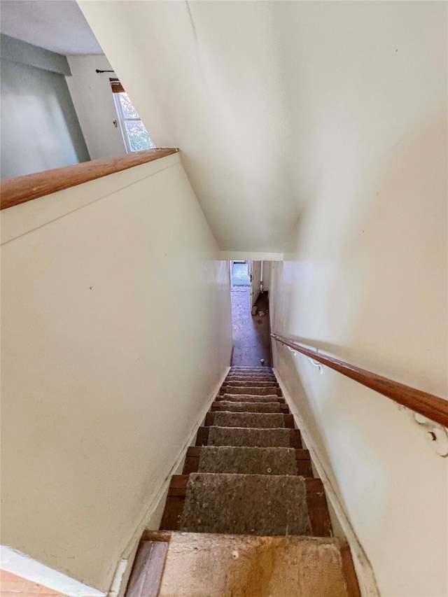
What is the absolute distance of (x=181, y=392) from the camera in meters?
1.67

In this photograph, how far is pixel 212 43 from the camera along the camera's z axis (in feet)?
3.36

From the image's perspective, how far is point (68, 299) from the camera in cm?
66

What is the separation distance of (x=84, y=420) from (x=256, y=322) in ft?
18.5

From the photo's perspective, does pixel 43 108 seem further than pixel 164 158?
Yes

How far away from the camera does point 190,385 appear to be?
6.19 ft

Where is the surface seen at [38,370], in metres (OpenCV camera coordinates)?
(-0.38, 0.15, 0.57)

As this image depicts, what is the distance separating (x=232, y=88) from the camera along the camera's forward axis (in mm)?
1200

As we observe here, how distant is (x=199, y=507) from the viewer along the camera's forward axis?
4.30ft

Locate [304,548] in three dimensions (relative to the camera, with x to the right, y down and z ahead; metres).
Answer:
(0.30, 0.94, 1.05)

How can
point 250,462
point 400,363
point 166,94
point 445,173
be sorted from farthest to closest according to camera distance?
point 250,462, point 166,94, point 400,363, point 445,173

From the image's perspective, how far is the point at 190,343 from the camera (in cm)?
195

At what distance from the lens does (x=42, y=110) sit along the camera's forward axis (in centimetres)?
199

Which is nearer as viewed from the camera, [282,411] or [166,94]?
[166,94]

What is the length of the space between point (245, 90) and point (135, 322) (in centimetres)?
109

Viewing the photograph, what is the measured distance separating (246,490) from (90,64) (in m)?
3.10

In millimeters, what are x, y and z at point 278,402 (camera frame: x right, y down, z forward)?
(531, 1021, 2717)

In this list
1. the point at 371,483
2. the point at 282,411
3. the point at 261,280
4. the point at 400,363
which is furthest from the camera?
the point at 261,280

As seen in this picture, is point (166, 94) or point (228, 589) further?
point (166, 94)

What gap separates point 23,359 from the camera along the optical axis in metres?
0.53

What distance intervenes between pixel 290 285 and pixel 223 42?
209 centimetres

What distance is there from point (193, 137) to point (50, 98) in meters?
1.40

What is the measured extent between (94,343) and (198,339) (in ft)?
4.82
